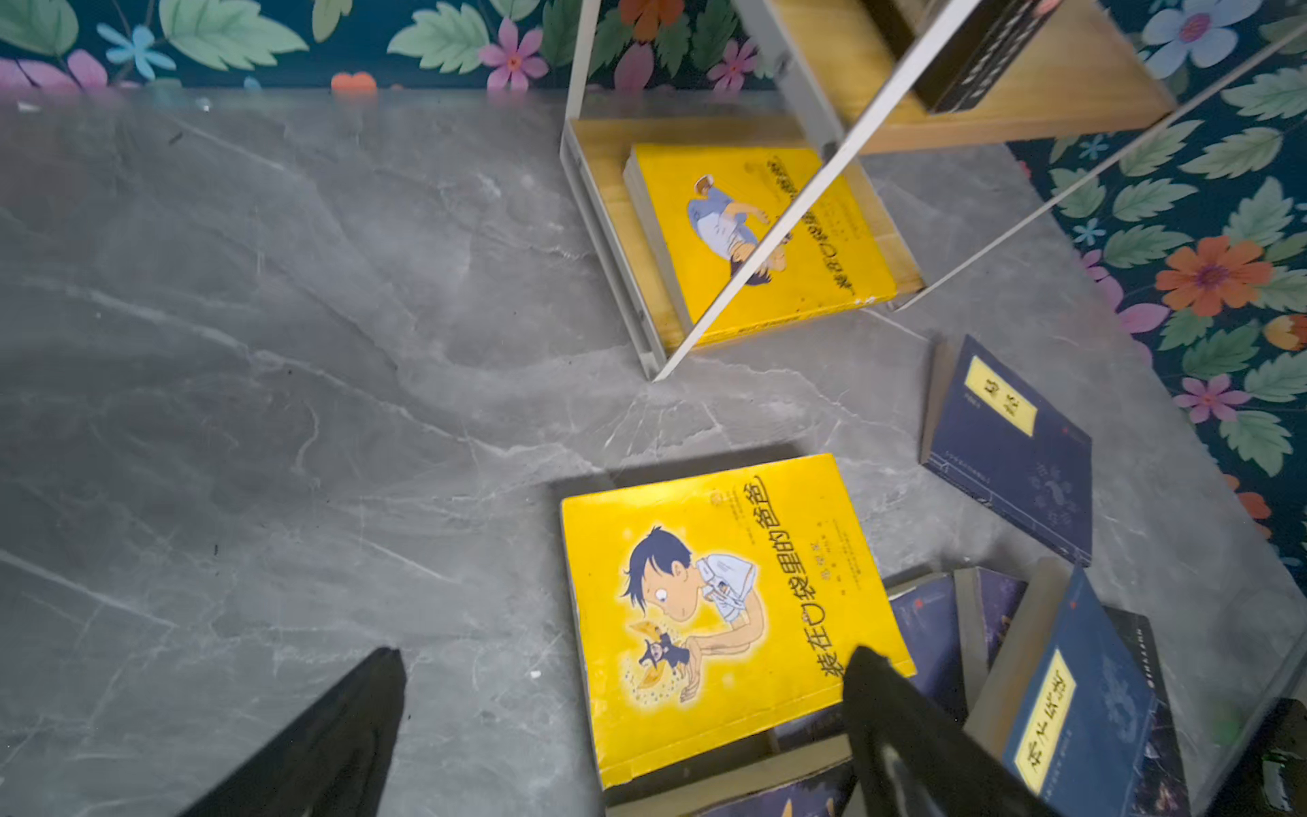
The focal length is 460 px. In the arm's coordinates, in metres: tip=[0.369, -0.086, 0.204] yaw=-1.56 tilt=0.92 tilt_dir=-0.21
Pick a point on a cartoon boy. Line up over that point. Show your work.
Cartoon boy: pixel (669, 580)
Spot straight below the gripper: (528, 651)
Offset right in the picture ≈ 0.081 m
Offset up in the picture ≈ 0.037 m
Picture right, in the arm's axes = (cos(yaw), sin(yaw)) = (cos(-1.56), sin(-1.56)) = (0.011, -1.000)
Picture up, in the arm's axes = (-sin(yaw), cos(yaw)) = (1.000, 0.011)
Move = offset right * picture right + offset up * picture up = 0.081 * (0.011, -1.000) + 0.037 * (1.000, 0.011) = (0.038, -0.081) m
New position = tip + move = (0.369, -0.086) + (0.038, -0.081) = (0.407, -0.167) m
Length of the move = sqrt(0.038^2 + (-0.081)^2) = 0.089 m
Lined up before moving (within 0.02 m)? 0.089 >= 0.02, so no
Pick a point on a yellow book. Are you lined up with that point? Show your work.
Yellow book: pixel (728, 591)
Spot straight below the gripper: (528, 651)
Offset right in the picture ≈ 0.121 m
Offset up in the picture ≈ 0.031 m
Picture right, in the arm's axes = (cos(yaw), sin(yaw)) = (cos(-1.56), sin(-1.56)) = (0.011, -1.000)
Picture up, in the arm's axes = (-sin(yaw), cos(yaw)) = (1.000, 0.011)
Move = offset right * picture right + offset up * picture up = 0.121 * (0.011, -1.000) + 0.031 * (1.000, 0.011) = (0.032, -0.121) m
New position = tip + move = (0.369, -0.086) + (0.032, -0.121) = (0.401, -0.207) m
Length of the move = sqrt(0.032^2 + (-0.121)^2) = 0.125 m
Lined up (within 0.02 m)? 0.125 >= 0.02, so no
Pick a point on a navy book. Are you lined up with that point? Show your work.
Navy book: pixel (1059, 719)
Spot straight below the gripper: (528, 651)
Offset right in the picture ≈ 0.354 m
Offset up in the picture ≈ -0.044 m
Picture right, in the arm's axes = (cos(yaw), sin(yaw)) = (cos(-1.56), sin(-1.56)) = (0.011, -1.000)
Picture up, in the arm's axes = (-sin(yaw), cos(yaw)) = (1.000, 0.011)
Move = offset right * picture right + offset up * picture up = 0.354 * (0.011, -1.000) + (-0.044) * (1.000, 0.011) = (-0.040, -0.354) m
New position = tip + move = (0.369, -0.086) + (-0.040, -0.354) = (0.329, -0.440) m
Length of the move = sqrt((-0.040)^2 + (-0.354)^2) = 0.356 m
Lined up (within 0.02 m)? 0.356 >= 0.02, so no
